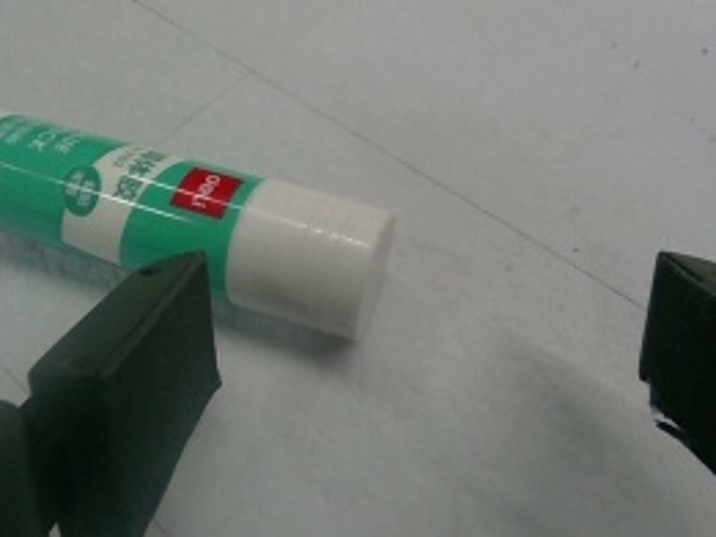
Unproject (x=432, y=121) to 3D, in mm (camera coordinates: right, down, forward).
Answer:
(19, -38, 155)

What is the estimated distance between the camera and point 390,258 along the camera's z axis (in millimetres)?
134

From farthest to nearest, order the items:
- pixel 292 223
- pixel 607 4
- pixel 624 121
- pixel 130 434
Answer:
pixel 607 4
pixel 624 121
pixel 292 223
pixel 130 434

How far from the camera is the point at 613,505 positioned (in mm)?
110

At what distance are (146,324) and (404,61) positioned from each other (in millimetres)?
120

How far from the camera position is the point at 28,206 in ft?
0.380

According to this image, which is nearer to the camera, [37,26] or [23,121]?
[23,121]

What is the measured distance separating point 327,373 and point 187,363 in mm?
42

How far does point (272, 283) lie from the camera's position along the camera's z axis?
11.0 cm

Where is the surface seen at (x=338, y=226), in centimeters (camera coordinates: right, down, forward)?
(-0.3, -0.8, 11.0)

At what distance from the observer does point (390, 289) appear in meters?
0.131

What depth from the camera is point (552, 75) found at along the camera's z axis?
16.4cm

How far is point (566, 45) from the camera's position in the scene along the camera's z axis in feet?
0.559

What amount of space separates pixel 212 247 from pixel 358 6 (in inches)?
4.07

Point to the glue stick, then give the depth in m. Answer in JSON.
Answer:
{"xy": [152, 206], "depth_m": 0.111}

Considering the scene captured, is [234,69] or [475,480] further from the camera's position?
[234,69]

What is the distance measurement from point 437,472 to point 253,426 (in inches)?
1.42

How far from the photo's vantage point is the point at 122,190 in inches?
4.42
